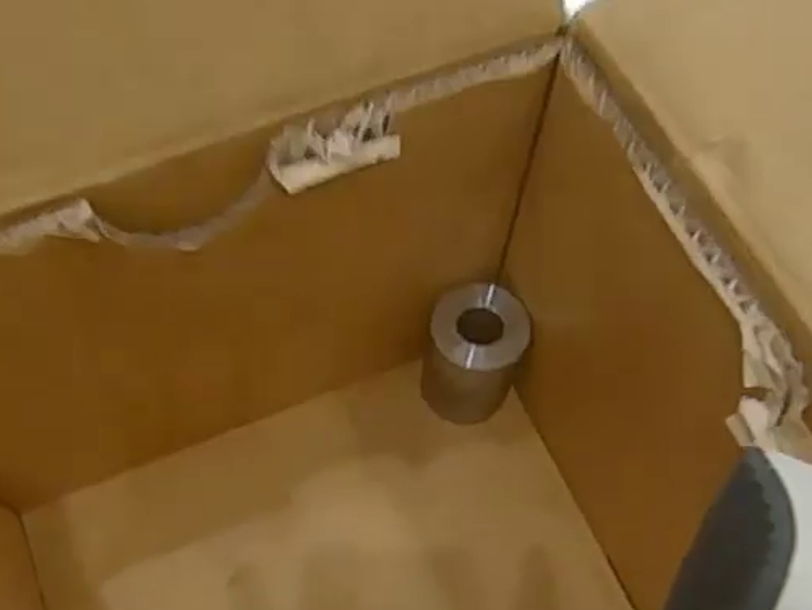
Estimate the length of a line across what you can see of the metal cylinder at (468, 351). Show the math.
Actual size ~ 3.6 cm
Edges: (428, 345), (520, 360)
Size in the image = sqrt((520 - 428)**2 + (360 - 345)**2) = 93 px
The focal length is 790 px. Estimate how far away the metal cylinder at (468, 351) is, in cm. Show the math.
Distance = focal length * actual size / size in the image = 790 * 3.6 / 93 = 30.6 cm
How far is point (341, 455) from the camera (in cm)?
33.6
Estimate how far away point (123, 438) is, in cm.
31.4
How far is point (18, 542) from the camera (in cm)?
31.8
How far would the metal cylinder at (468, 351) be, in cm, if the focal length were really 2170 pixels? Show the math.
Distance = focal length * actual size / size in the image = 2170 * 3.6 / 93 = 84.0 cm
